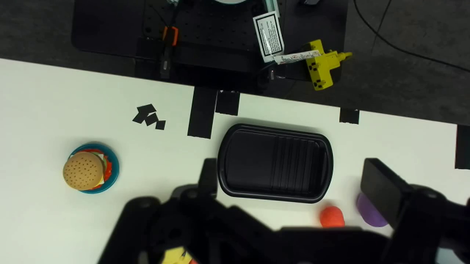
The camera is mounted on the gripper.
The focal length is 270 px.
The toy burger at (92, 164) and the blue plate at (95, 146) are 6.2cm apart.
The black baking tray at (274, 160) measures 15.2cm across.
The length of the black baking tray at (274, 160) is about 25.6cm.
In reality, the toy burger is 9.6cm wide.
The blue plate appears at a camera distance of 54.0cm.
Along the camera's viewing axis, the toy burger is 49.1cm out.
